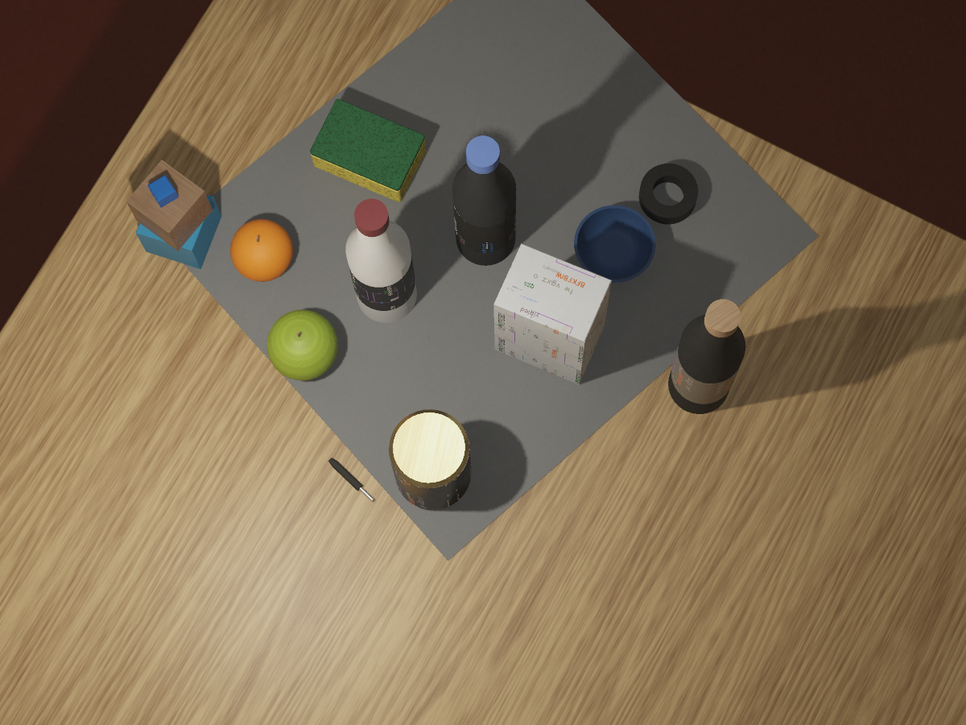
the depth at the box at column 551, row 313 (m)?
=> 1.80 m
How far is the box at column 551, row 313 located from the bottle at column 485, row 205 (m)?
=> 0.12 m
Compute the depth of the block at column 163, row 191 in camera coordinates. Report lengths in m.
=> 1.86 m
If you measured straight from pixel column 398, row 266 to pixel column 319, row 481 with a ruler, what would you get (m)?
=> 0.24 m
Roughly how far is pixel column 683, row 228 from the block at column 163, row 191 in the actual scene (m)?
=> 0.52 m
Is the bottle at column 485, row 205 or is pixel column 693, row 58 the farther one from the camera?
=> Pixel column 693, row 58
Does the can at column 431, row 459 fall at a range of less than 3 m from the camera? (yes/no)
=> Yes
